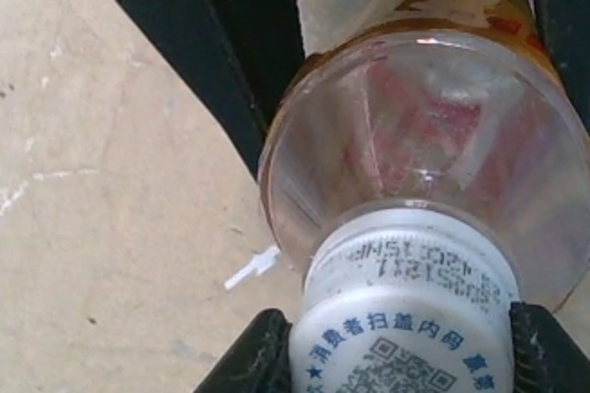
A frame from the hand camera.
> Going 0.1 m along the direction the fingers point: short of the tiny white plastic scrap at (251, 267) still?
Yep
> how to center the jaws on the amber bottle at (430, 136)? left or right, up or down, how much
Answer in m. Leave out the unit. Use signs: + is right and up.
[0.004, 0.017]
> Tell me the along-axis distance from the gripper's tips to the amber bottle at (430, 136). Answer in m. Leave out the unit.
0.027
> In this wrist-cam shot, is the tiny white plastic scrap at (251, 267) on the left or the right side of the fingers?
left
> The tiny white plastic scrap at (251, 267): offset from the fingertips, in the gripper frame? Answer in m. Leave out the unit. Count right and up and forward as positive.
[-0.062, -0.120, 0.154]
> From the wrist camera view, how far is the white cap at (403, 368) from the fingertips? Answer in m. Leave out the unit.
0.007
